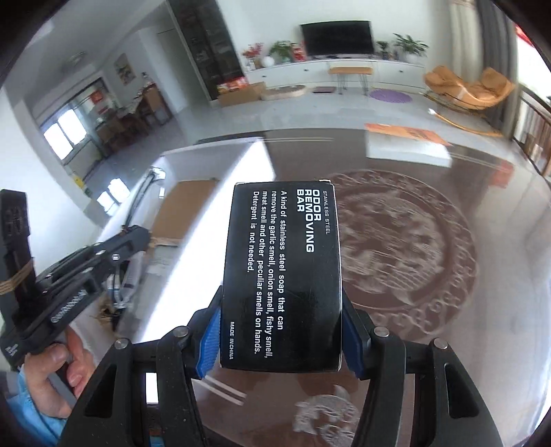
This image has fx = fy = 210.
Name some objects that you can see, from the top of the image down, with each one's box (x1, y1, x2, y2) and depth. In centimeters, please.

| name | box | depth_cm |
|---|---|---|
| white tv cabinet | [246, 59, 426, 93] | 165.7 |
| wooden stool | [329, 66, 373, 96] | 177.1 |
| brown cardboard box | [218, 82, 266, 107] | 231.3 |
| purple round mat | [370, 89, 412, 103] | 178.0 |
| orange and white paper | [365, 123, 450, 146] | 39.7 |
| white open box | [75, 138, 275, 360] | 26.8 |
| brown cardboard piece | [152, 180, 217, 241] | 46.6 |

